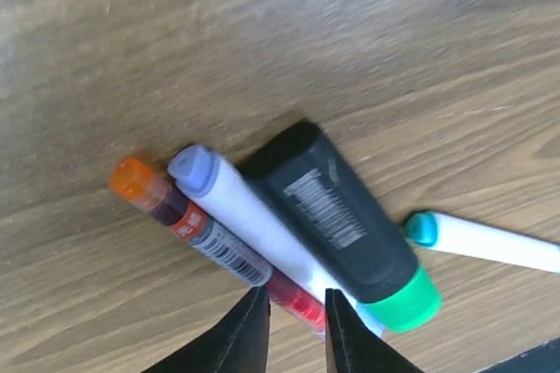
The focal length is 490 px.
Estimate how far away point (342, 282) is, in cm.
16.5
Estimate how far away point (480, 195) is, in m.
0.178
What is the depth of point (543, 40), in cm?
13.6
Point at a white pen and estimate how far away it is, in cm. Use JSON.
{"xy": [439, 231], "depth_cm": 17.1}
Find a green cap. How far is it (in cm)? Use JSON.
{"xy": [414, 305], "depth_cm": 18.1}
